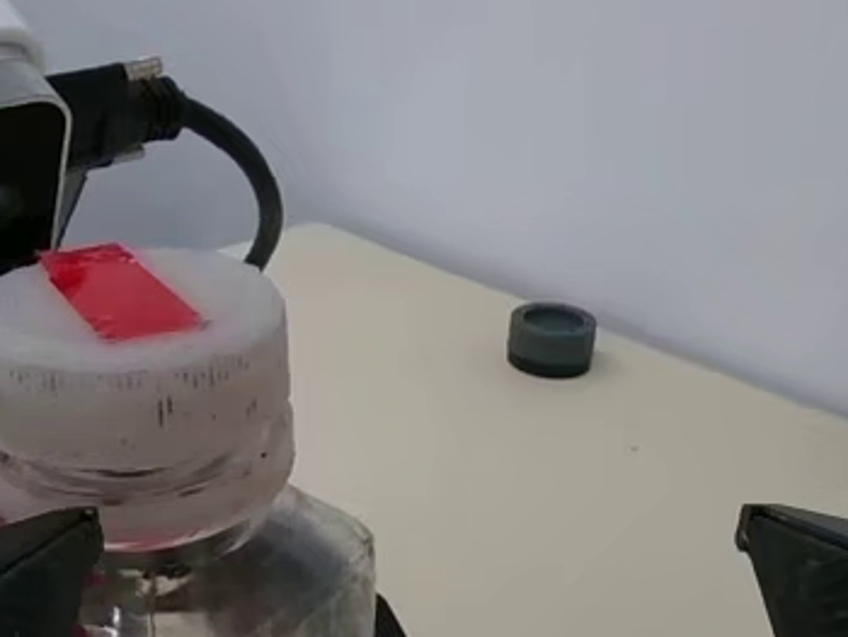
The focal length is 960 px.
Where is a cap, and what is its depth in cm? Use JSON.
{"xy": [548, 333], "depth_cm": 70.4}
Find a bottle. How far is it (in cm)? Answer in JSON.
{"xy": [124, 374], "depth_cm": 10.9}
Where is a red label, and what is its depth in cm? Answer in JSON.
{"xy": [119, 296], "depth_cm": 12.0}
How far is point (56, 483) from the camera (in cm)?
11.6
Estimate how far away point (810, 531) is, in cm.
9.0
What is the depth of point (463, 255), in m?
0.892
